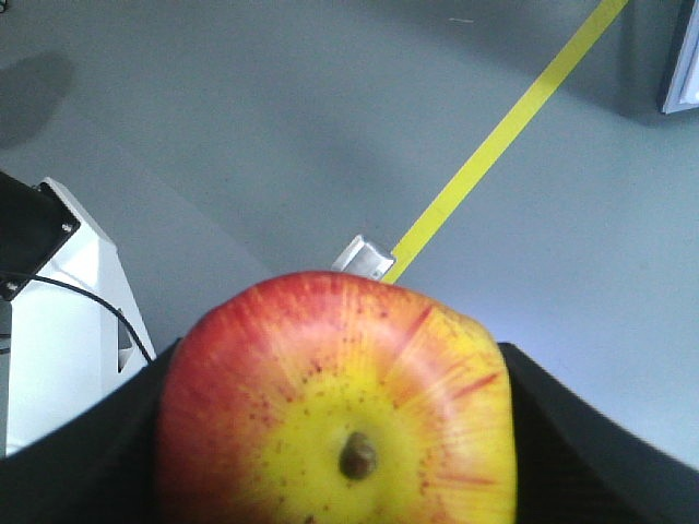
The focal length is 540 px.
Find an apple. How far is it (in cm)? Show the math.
Position in the image: (331, 397)
Edges: (162, 397), (509, 397)
Span in pixels = 509 − 162 = 347 px
Actual span ≈ 6.1 cm
Distance from the camera = focal length × actual span ÷ span in pixels = 540 × 6.1 ÷ 347 = 9.5 cm
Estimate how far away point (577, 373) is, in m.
1.086
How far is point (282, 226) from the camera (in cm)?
135.2
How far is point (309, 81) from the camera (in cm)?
149.5
